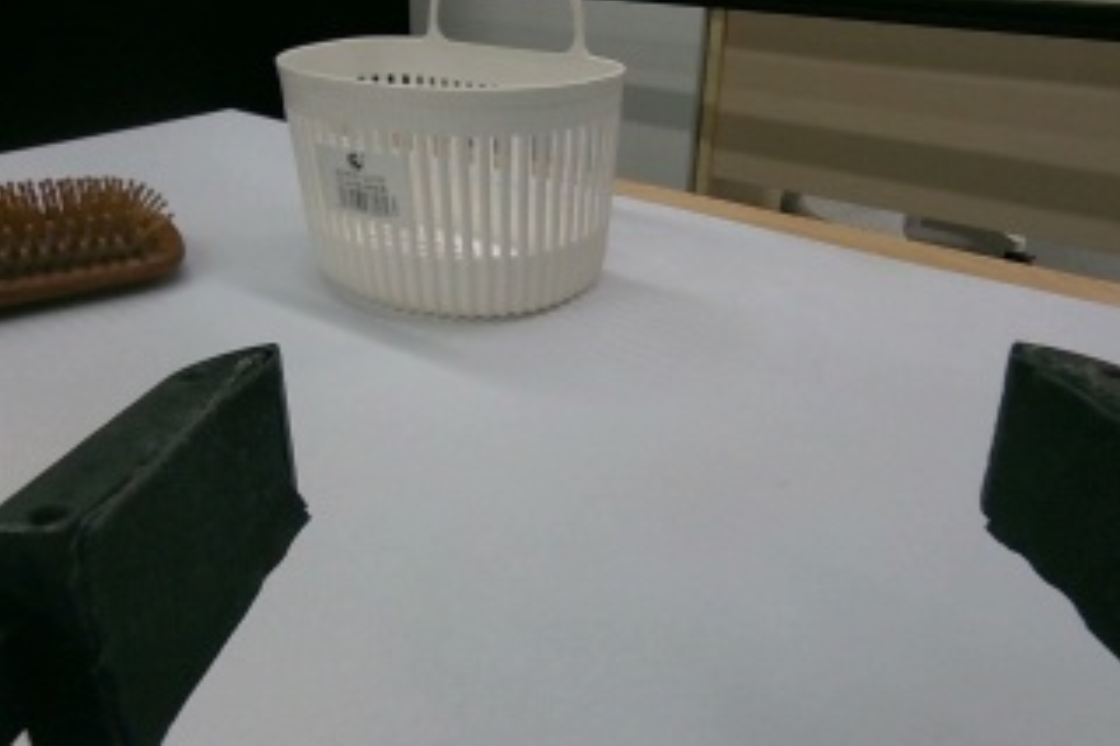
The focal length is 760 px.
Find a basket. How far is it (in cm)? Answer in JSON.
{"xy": [446, 183], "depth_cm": 30.2}
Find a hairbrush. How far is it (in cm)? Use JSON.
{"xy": [5, 250], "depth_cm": 32.6}
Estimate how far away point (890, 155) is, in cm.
137.4
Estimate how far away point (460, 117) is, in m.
0.286
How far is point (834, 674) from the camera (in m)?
0.179
